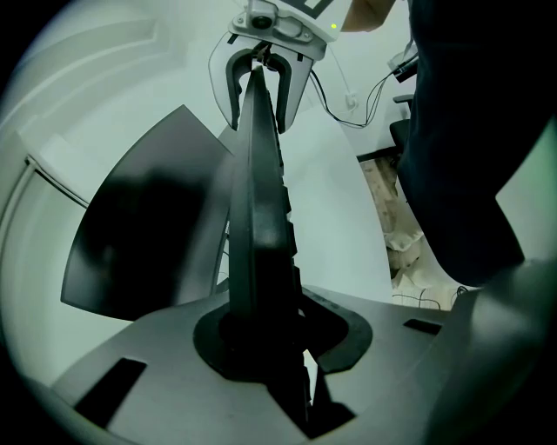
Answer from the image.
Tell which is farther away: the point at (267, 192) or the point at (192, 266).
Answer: point at (192, 266)
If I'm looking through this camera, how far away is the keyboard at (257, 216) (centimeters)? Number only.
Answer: 7.6
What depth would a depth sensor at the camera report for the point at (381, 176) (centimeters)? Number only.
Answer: 127.2
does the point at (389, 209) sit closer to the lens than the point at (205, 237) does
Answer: No
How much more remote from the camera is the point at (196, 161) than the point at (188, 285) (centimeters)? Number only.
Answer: 7.8
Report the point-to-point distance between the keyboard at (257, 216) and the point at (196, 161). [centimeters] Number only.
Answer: 42.0
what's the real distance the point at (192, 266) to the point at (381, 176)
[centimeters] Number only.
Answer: 184.5
